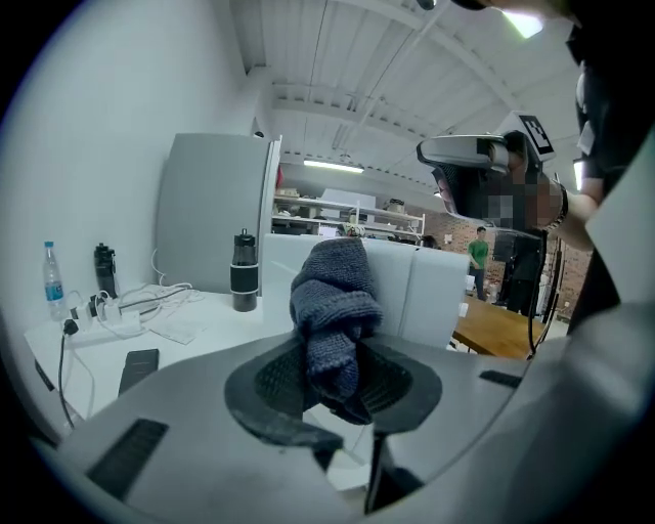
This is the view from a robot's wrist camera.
### the depth at the tall grey cabinet seen at (215, 210) (m)?
0.58 metres.

### The black flask seen at (243, 271) is how far from the camera (m)?
0.45 metres.

### Which one is closer up, point (326, 149) or point (285, 221)?
Point (326, 149).

